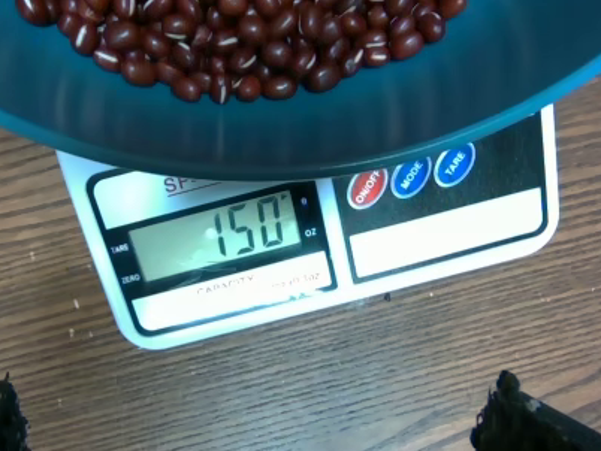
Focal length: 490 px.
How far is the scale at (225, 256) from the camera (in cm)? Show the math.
Real size ≈ 15.3 cm
Opposite edges: (91, 252), (557, 208)
Size in pixels = sqrt((557 - 91)^2 + (252 - 208)^2) = 468 px
Distance = focal length * real size / size in pixels = 490 * 15.3 / 468 = 16.0 cm
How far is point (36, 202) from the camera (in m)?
0.168
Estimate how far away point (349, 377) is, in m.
0.184
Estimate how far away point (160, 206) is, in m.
0.151
